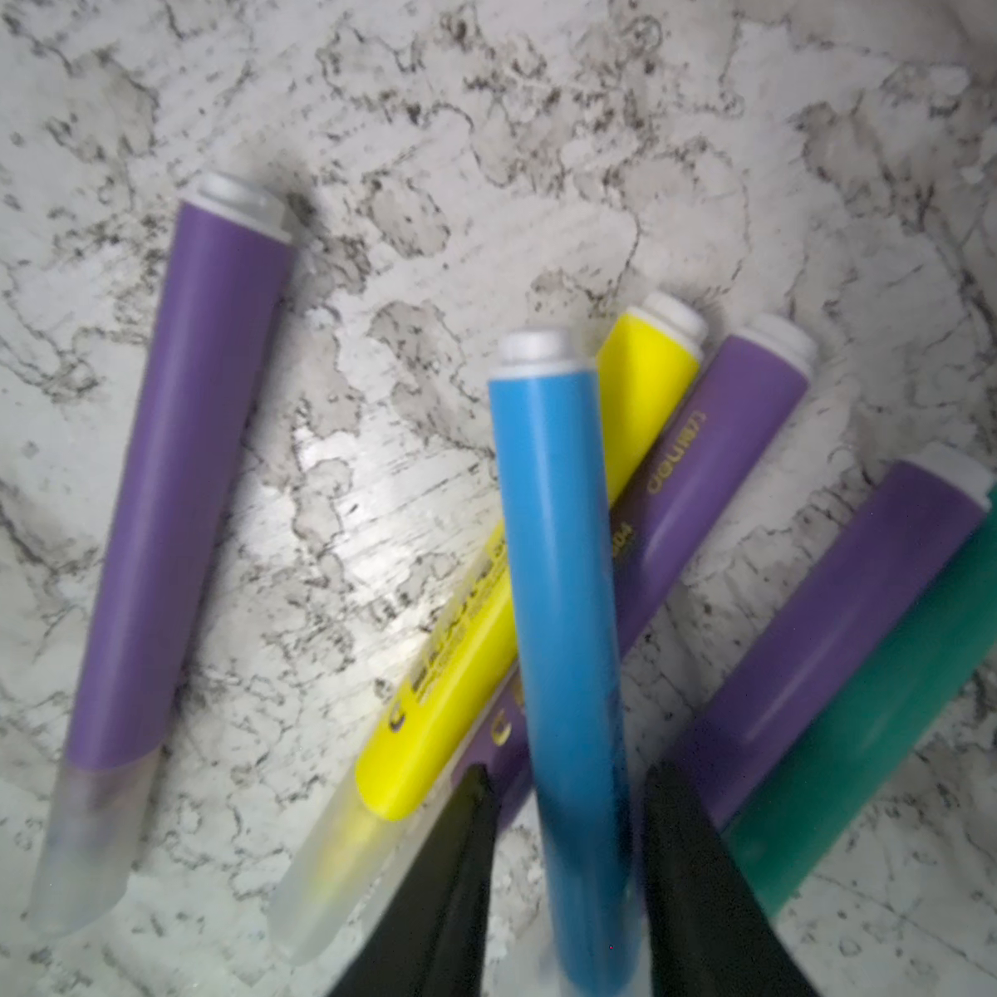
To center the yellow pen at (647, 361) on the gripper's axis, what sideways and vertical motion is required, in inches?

right: 0.4 inches; up: 2.6 inches

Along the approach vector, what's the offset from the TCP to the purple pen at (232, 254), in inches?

1.1 inches

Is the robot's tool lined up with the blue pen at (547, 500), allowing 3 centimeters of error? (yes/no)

no

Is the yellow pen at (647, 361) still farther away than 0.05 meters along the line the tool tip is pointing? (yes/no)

no

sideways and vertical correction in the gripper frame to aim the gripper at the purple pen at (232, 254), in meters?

left: 0.053 meters; up: 0.079 meters

